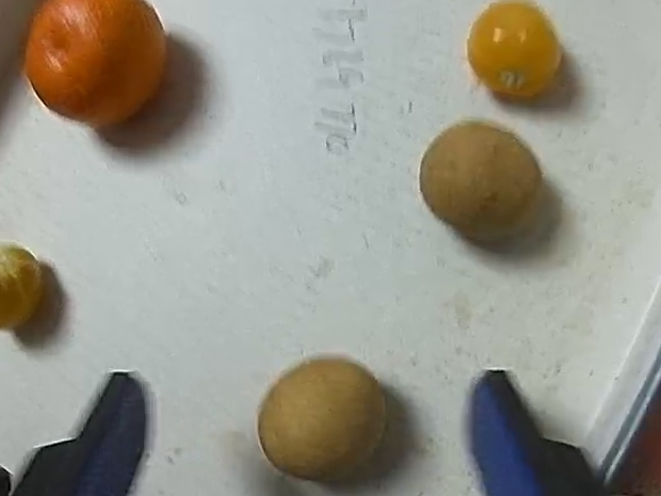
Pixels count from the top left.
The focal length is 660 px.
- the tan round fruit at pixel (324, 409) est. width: 2.5 cm
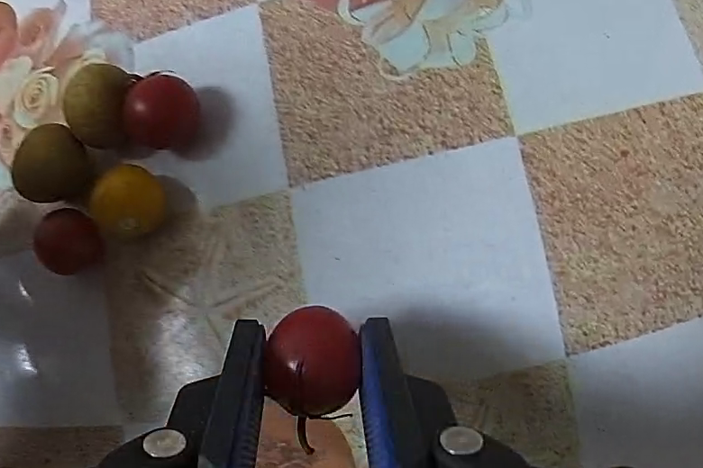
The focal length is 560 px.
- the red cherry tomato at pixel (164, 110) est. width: 2.3 cm
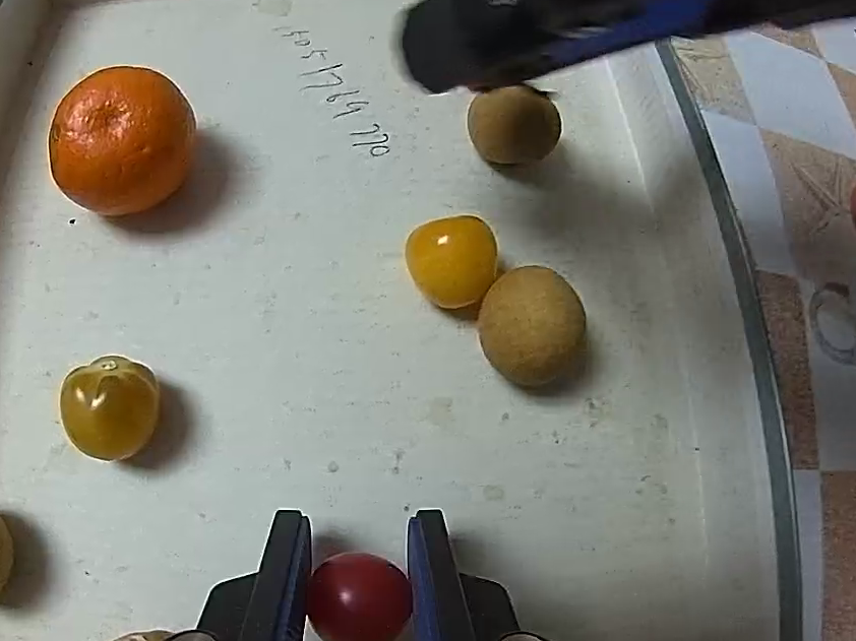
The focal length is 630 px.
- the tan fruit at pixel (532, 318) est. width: 2.5 cm
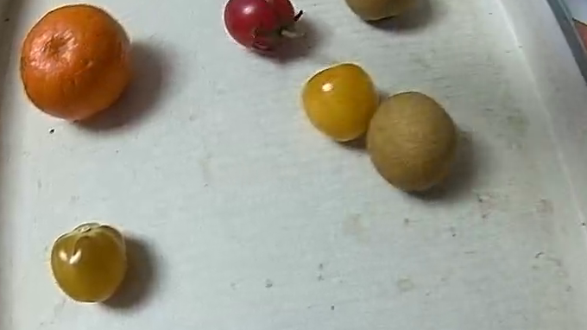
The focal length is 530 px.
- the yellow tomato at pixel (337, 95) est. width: 2.0 cm
